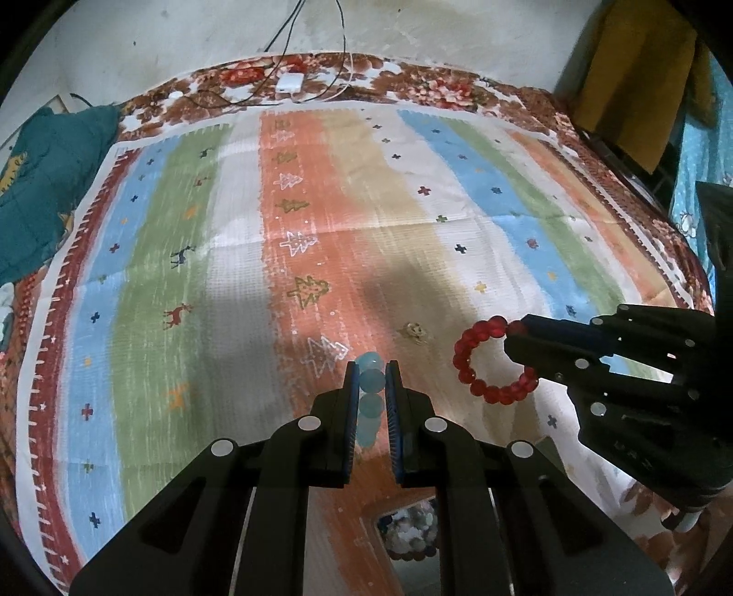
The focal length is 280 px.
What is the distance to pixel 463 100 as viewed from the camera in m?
0.693

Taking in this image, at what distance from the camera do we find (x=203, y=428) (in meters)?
0.187

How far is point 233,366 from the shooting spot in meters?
0.223

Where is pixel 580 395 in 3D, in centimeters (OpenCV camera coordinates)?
(8.8, 3.9, 8.9)

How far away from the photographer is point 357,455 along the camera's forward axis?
0.200 meters

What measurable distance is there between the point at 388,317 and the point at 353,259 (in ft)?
0.260

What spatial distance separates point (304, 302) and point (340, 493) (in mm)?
177

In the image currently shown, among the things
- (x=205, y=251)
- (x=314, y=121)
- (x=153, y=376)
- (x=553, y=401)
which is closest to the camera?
(x=153, y=376)

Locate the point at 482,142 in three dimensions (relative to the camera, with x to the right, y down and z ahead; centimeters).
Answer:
(26.4, -38.1, 55.6)

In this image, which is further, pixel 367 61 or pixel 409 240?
pixel 367 61

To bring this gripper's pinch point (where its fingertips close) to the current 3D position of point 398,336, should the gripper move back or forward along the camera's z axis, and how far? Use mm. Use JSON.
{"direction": "forward", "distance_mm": 134}

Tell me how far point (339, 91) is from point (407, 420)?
0.785 metres

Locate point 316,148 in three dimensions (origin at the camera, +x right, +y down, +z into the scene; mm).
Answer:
(-94, -265, 426)

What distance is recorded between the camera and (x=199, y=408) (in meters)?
0.196

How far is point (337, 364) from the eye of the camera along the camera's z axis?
240 mm

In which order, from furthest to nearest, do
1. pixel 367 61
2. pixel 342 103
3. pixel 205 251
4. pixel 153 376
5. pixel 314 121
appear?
pixel 367 61, pixel 342 103, pixel 314 121, pixel 205 251, pixel 153 376

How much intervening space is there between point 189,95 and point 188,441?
0.862 m

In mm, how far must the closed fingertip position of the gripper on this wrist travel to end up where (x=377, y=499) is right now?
132

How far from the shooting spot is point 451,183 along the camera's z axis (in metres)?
0.420

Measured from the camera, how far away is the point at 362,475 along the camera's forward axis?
0.192m

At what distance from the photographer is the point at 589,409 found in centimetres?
7.8

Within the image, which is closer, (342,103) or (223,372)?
(223,372)

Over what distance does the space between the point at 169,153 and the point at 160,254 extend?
0.295 metres

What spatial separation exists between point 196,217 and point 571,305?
52.5 cm

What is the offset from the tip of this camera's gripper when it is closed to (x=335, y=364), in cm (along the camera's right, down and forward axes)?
(-3.1, 1.9, 11.0)

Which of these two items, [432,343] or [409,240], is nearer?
[432,343]

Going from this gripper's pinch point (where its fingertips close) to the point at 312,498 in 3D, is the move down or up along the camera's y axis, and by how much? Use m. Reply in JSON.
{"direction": "down", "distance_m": 0.115}
